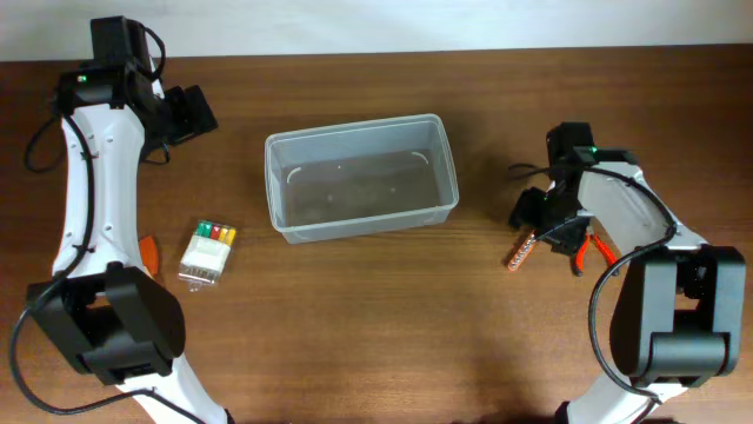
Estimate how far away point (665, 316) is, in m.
0.47
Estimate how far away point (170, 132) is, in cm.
71.0
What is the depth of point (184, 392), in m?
0.58
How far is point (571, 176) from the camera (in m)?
0.67
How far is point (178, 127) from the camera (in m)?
0.73
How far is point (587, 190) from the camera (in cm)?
64.1
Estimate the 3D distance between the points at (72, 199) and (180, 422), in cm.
27.6
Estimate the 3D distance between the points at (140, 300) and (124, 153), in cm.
15.6
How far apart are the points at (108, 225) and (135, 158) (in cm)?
9.9
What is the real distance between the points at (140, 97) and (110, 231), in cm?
16.3
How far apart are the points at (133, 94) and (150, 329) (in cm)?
24.5
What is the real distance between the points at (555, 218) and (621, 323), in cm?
28.4
